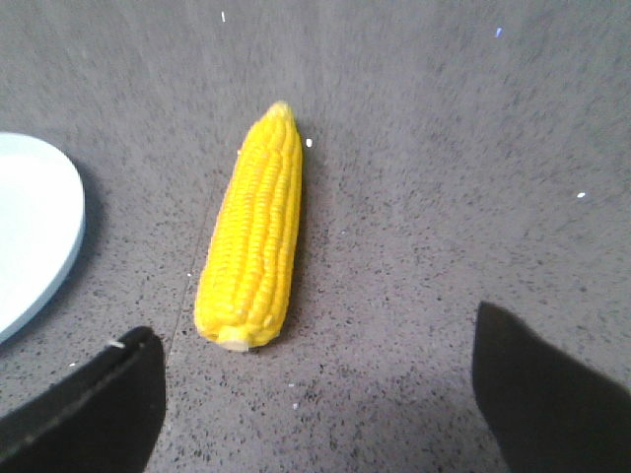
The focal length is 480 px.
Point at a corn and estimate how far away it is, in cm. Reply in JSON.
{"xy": [242, 301], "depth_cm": 24.4}
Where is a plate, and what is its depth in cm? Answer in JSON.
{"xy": [42, 221], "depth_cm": 33.4}
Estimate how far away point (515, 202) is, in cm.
32.3
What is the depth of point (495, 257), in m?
0.301
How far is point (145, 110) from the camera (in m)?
0.398
